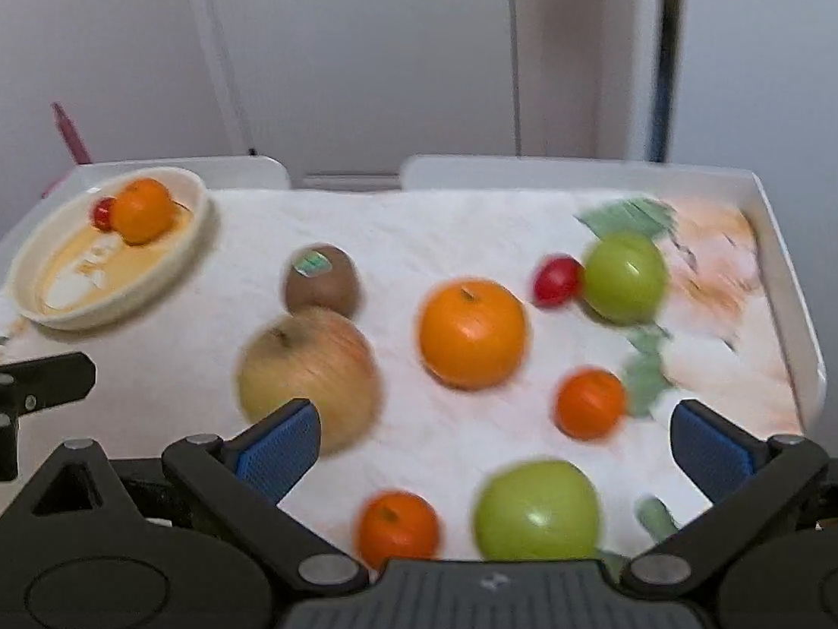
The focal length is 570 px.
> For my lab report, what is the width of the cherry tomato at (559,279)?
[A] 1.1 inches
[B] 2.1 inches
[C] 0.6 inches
[A]
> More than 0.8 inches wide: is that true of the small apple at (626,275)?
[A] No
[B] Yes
[B]
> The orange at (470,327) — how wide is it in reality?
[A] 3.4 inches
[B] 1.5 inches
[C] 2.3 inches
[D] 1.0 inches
[C]
